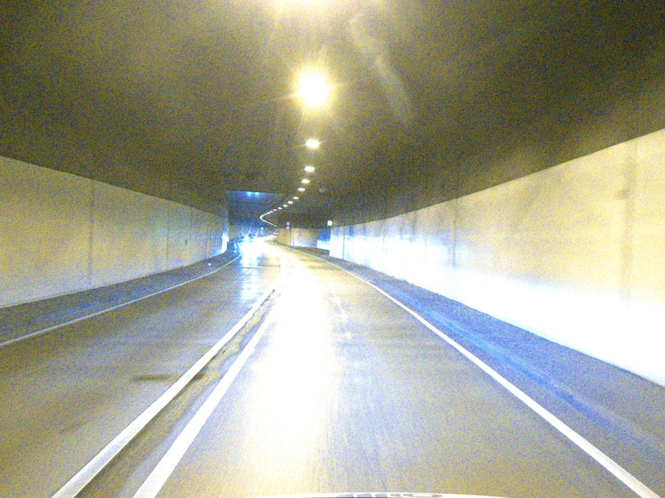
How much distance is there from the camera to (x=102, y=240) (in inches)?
722

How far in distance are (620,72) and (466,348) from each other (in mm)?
4125

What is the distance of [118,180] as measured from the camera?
19.8 m

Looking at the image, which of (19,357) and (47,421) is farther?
(19,357)

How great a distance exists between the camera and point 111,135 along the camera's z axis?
741 inches

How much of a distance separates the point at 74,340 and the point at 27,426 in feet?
17.2

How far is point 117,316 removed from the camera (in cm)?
1410

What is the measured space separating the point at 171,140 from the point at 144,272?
471 cm

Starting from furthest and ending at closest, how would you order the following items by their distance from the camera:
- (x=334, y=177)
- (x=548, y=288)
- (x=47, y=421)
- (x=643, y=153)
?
(x=334, y=177) → (x=548, y=288) → (x=643, y=153) → (x=47, y=421)

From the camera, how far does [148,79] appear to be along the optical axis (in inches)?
583

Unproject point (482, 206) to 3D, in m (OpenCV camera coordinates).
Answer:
(3.45, -0.94, 15.35)

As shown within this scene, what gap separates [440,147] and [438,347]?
461 inches

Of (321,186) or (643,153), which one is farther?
(321,186)

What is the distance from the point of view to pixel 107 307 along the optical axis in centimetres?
1563

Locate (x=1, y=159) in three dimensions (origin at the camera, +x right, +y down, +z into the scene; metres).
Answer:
(-6.07, -1.56, 12.51)

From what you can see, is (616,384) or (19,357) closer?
(616,384)

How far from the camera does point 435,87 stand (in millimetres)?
15198

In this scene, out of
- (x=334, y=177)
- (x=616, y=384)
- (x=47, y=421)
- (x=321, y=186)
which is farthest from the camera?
(x=321, y=186)

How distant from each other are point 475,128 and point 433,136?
215 inches

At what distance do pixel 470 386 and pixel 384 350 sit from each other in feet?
7.74

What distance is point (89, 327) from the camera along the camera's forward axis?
492 inches

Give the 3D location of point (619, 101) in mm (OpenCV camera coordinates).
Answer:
(3621, -1773, 8328)

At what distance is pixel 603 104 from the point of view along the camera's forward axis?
8733mm
